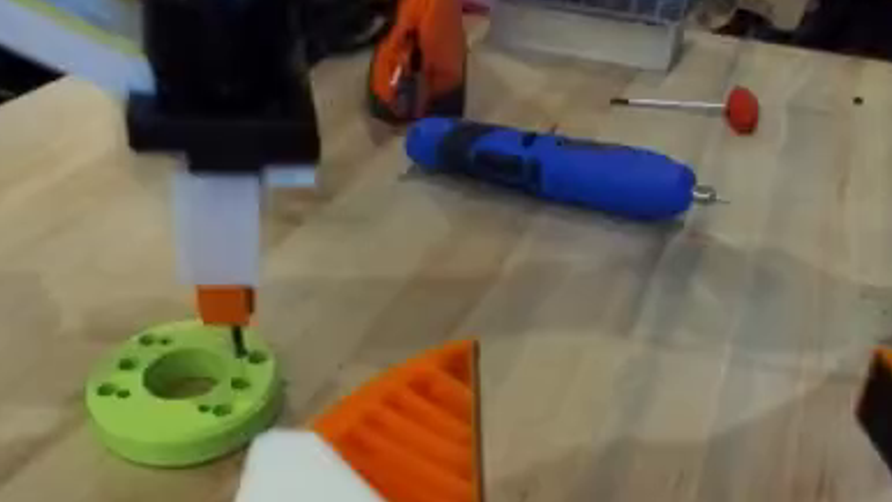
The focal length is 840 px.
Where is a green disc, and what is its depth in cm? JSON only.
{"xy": [181, 399], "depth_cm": 41.5}
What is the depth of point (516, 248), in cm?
54.6
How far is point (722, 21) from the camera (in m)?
0.99
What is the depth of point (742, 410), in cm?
43.2
